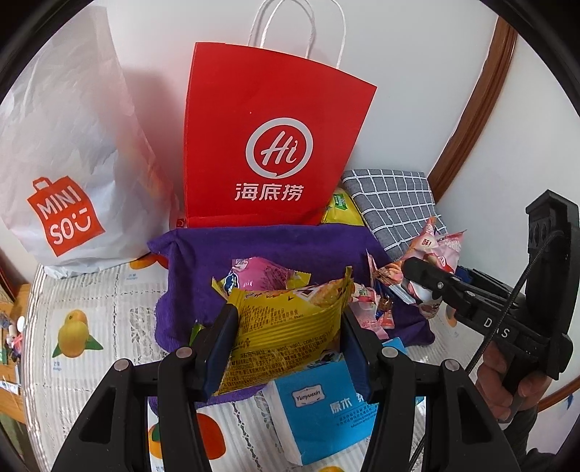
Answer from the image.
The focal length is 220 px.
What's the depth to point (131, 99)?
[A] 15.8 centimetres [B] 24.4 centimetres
[A]
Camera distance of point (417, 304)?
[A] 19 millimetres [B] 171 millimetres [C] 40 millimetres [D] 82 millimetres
[B]
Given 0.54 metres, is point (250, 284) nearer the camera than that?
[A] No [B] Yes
[B]
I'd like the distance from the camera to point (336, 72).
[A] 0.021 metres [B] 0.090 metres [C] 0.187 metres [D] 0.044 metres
[C]
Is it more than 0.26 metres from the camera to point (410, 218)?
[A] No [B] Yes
[B]
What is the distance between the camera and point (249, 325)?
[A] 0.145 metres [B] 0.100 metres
[B]
